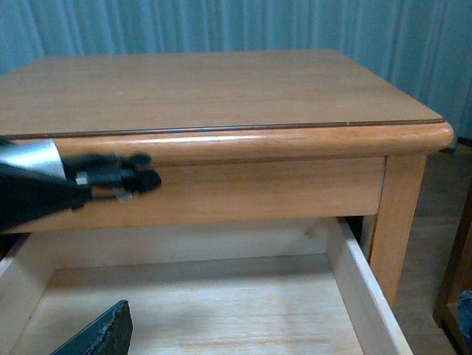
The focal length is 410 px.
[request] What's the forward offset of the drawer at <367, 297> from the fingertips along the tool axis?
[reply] ~20.0 cm.
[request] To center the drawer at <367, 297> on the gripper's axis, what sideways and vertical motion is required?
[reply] Right: 9.0 cm, down: 16.8 cm.
